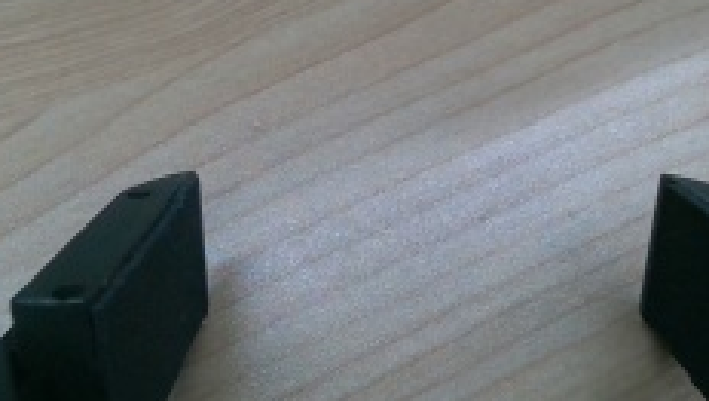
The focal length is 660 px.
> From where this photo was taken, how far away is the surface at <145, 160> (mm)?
118 millimetres or so.
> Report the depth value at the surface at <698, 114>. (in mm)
121 millimetres from the camera.
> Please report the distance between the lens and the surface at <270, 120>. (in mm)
Roughly 122 millimetres.
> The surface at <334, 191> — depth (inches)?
It's about 4.5 inches away.
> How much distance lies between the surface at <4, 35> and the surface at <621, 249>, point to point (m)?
Straight line: 0.123 metres.
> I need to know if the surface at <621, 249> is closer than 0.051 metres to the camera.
nope
